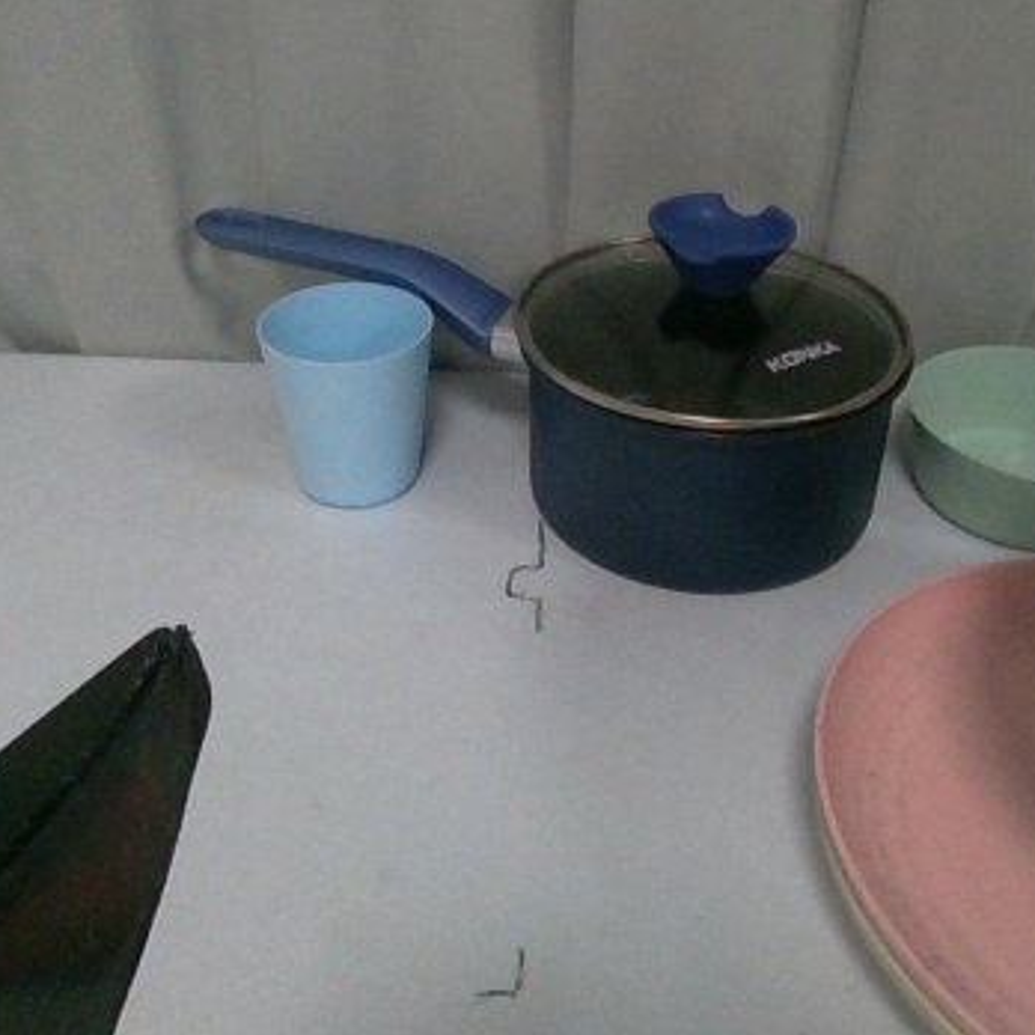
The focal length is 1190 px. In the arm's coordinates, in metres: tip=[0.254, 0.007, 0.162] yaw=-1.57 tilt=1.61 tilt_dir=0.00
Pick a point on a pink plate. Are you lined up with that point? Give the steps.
Pink plate: pixel (1003, 810)
Where the gripper would land, going straight down: below the picture
Offset right in the picture ≈ 0.151 m
Offset up in the picture ≈ 0.202 m
Picture right, in the arm's axes = (cos(yaw), sin(yaw)) = (cos(-1.57), sin(-1.57)) = (0.001, -1.000)
Picture up, in the arm's axes = (-sin(yaw), cos(yaw)) = (1.000, 0.001)
Move = offset right × picture right + offset up × picture up = 0.151 × (0.001, -1.000) + 0.202 × (1.000, 0.001) = (0.202, -0.151) m
New position = tip + move = (0.254, 0.007) + (0.202, -0.151) = (0.456, -0.144) m
Distance to move = √(0.202² + (-0.151)²) = 0.252 m
Lined up (within 0.02 m)? 0.252 ≥ 0.02, so no
